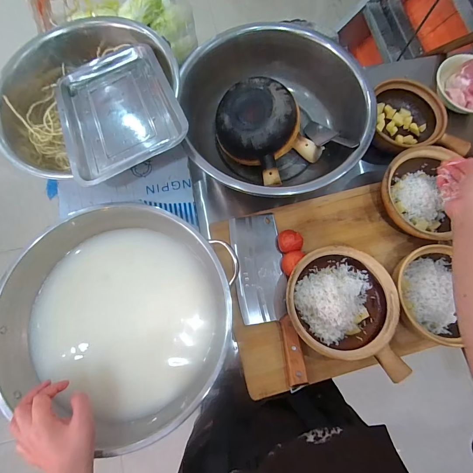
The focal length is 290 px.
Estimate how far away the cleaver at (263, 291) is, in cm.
50.4
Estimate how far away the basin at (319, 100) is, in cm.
57.7
